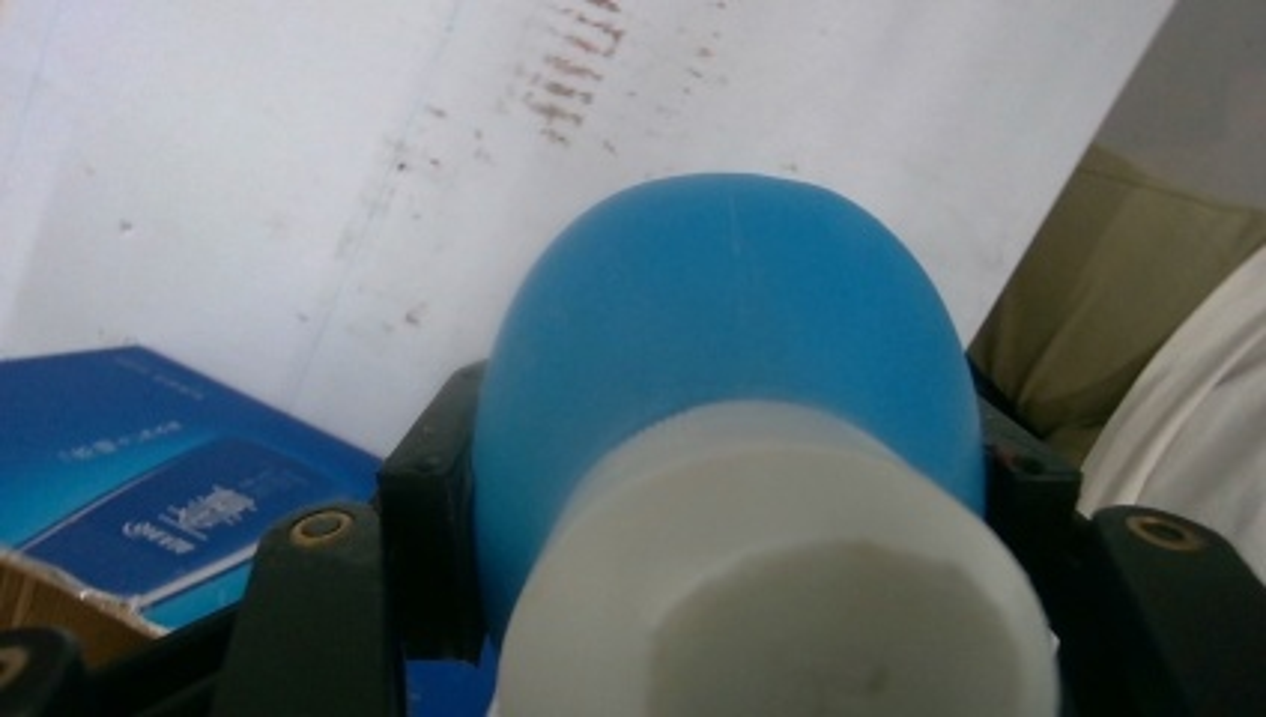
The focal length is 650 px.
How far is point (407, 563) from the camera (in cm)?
7.7
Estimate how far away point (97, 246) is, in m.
0.34
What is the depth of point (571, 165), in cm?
31.9
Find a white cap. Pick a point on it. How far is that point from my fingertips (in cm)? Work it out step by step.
Where the fingertips would meet: at (688, 402), depth: about 11.4 cm
White cap: at (765, 578), depth: about 5.1 cm
Forward = object depth - fingertip depth = 5.1 - 11.4 = -6.3 cm
Right of the fingertips: about 0.1 cm
Down from the fingertips: about 1.0 cm
Straight-line distance = sqrt(forward^2 + right^2 + down^2) = sqrt((-6.3)^2 + 0.1^2 + 1.0^2) = 6.4 cm
